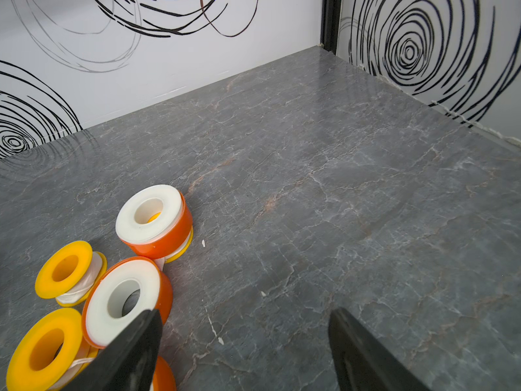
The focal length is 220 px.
Given the gripper's current pointing direction, how far ahead of the fingertips is the yellow spool at (36, 368)? No need to be exact. Don't use digits. Three centimetres.
Given the gripper's current pointing direction, how far ahead of the fingertips is the roll at (134, 274)? No need to be exact. Don't use digits. Nine centimetres.
What's the lateral misalignment of the yellow spool at (36, 368) relative to the jaws? No need to be exact. Don't use digits. Left: seventeen centimetres.
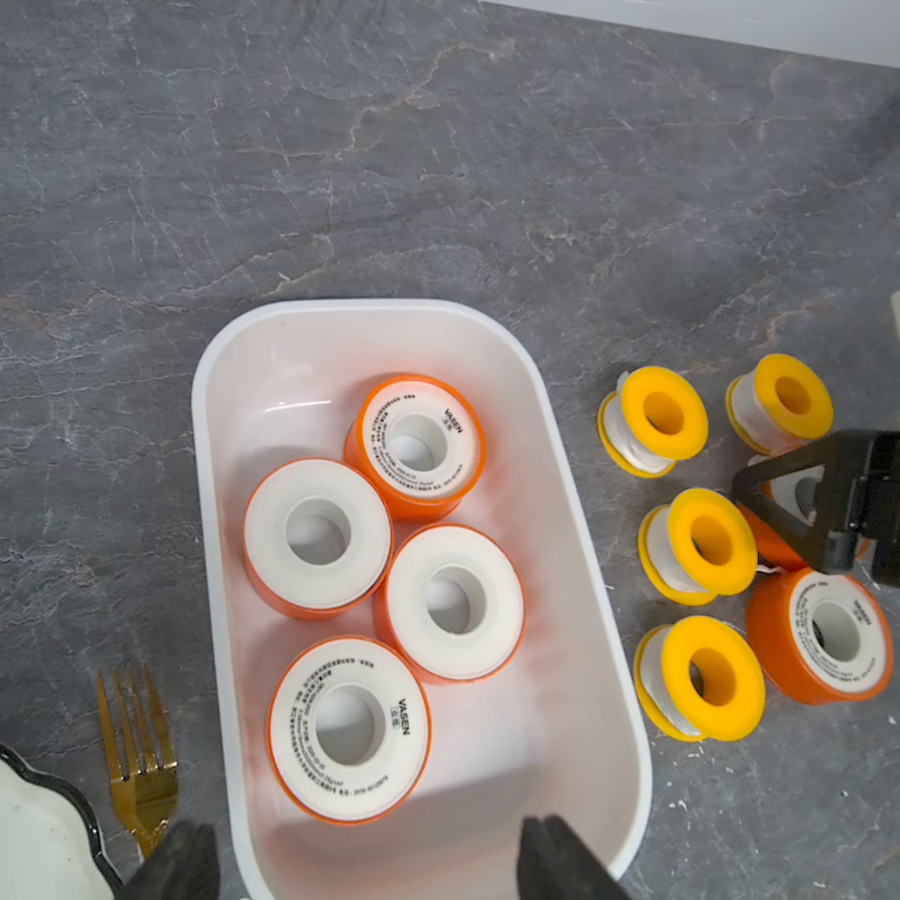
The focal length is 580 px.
Given the gripper's current pointing direction, how far ahead of the fingertips is the white dish at (392, 891)? No need to be exact. Don't use digits. Eight centimetres.
Given the gripper's current pointing direction, how far ahead of the fingertips is the labelled roll at (351, 707)? No need to be exact. Don't use digits. Thirteen centimetres.
What's the lateral misalignment of the white dish at (392, 891) relative to the jaws? No need to be exact. Don't use digits. Right: one centimetre.
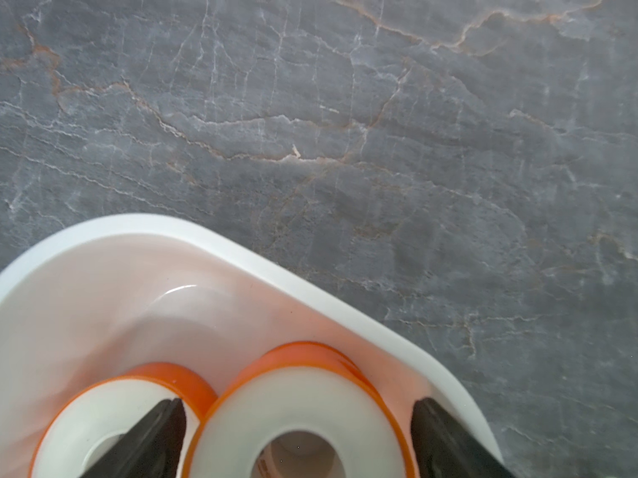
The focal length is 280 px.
Given the gripper's current pointing direction, how far ahead of the fingertips is the white-faced orange roll at (110, 406)? No need to be exact. Don't use digits. One centimetre.
What's the lateral misalignment of the white-faced orange roll at (110, 406) relative to the jaws? No need to be exact. Don't use digits. Left: seven centimetres.
